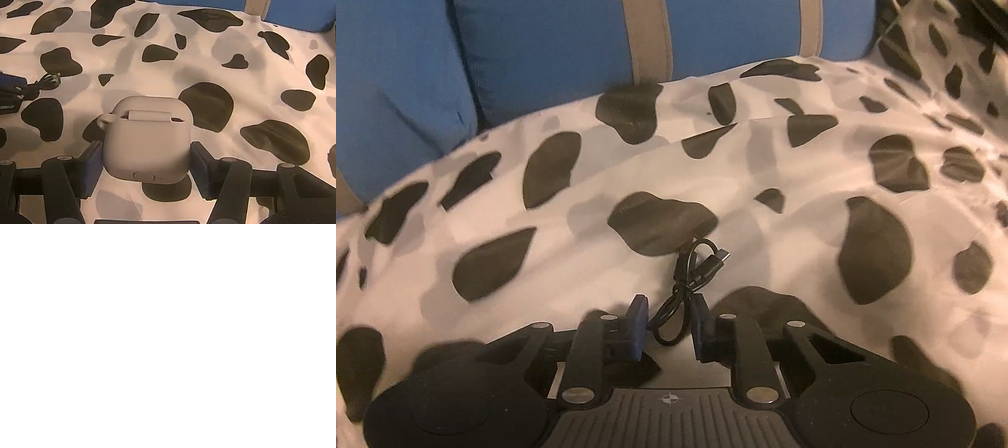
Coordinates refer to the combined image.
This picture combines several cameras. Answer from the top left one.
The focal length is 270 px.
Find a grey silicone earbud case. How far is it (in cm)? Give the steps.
Position in the image: (146, 139)
Edges: (105, 137), (190, 142)
Size in the image = sqrt((190 - 105)**2 + (142 - 137)**2) = 85 px
Real size ~ 4.3 cm
Depth = focal length * real size / size in the image = 270 * 4.3 / 85 = 13.7 cm
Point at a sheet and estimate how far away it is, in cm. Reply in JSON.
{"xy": [276, 85], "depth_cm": 31.7}
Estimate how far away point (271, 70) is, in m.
0.330
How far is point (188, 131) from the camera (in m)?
0.135
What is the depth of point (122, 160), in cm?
12.6
